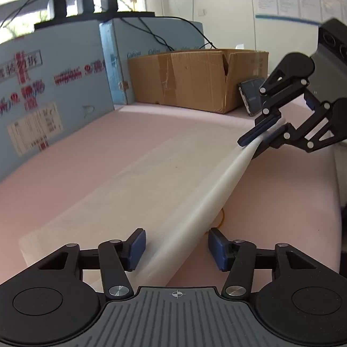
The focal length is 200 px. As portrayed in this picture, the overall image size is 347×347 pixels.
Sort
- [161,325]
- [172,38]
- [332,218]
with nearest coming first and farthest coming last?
[161,325], [332,218], [172,38]

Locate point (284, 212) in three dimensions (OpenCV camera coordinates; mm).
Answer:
(110, 38, 172)

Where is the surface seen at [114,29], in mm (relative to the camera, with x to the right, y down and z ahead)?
(-166, -405, 436)

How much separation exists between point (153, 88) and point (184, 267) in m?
0.477

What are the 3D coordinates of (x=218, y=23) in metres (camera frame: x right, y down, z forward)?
(0.477, -1.666, 1.709)

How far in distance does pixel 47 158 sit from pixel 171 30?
58.9 centimetres

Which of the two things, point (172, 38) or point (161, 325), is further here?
point (172, 38)

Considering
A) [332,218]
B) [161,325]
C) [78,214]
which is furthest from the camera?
[78,214]

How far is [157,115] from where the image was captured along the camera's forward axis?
44.8cm

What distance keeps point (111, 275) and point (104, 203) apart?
0.160 m

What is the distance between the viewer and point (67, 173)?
28.5cm

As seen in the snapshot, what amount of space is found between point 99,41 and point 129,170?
0.397m

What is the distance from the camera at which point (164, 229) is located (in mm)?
170

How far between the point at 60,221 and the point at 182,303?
0.656ft

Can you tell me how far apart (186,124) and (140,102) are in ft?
0.850

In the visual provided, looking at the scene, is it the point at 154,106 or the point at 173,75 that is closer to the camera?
the point at 173,75

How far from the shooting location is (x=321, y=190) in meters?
0.187

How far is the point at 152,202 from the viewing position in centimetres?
20.9

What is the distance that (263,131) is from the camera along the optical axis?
196 mm

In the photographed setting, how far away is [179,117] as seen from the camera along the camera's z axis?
0.423 metres

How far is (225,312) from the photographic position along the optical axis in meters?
0.045

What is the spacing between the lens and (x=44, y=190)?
0.257 metres

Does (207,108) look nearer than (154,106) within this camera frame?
Yes
